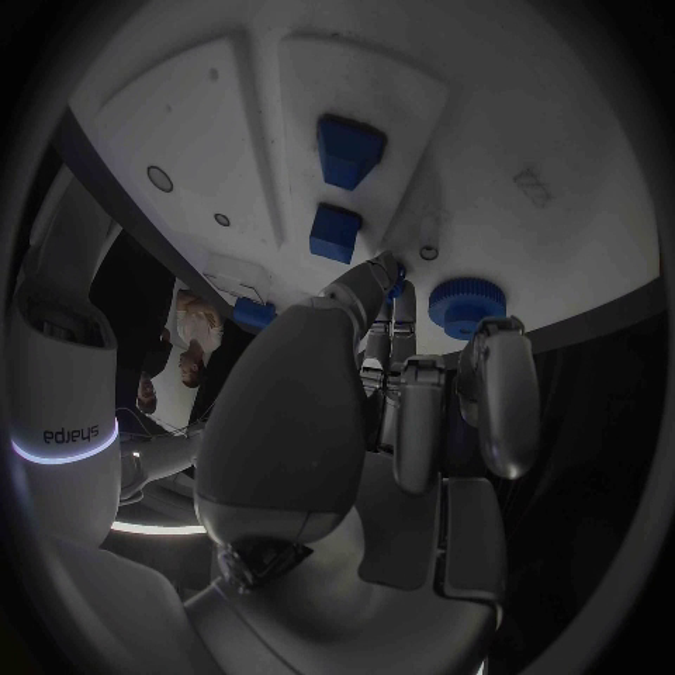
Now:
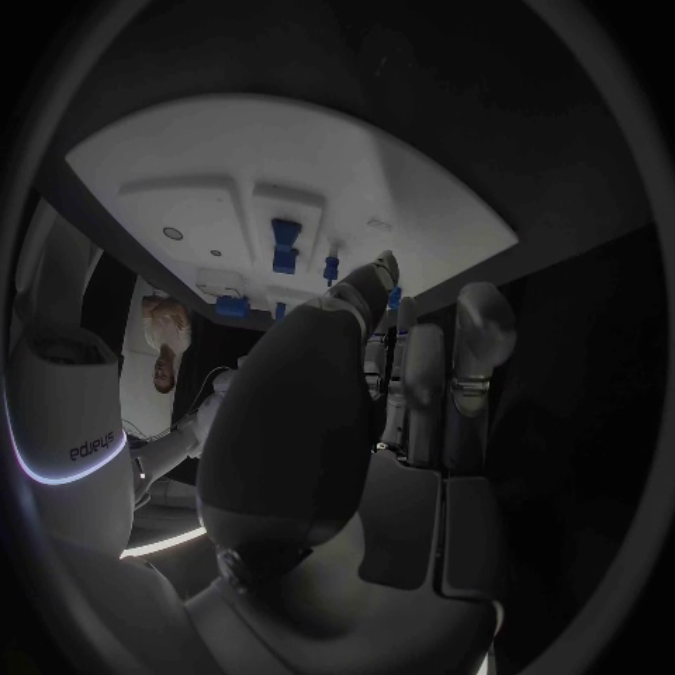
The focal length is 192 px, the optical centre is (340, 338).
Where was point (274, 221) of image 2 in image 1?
[325, 122]
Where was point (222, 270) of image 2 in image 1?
[240, 258]
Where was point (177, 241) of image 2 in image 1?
[168, 194]
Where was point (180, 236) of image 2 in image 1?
[170, 186]
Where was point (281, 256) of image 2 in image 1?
[328, 223]
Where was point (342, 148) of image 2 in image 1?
out of view
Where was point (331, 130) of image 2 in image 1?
out of view
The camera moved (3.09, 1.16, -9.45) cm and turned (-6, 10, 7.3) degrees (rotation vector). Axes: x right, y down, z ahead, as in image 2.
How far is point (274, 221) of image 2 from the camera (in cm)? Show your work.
Match in image 1: (325, 122)
Lens distortion: too large to triangulate
Estimated depth: about 13.6 cm
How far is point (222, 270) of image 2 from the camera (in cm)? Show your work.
Match in image 1: (240, 258)
Lens distortion: too large to triangulate
Estimated depth: about 24.3 cm
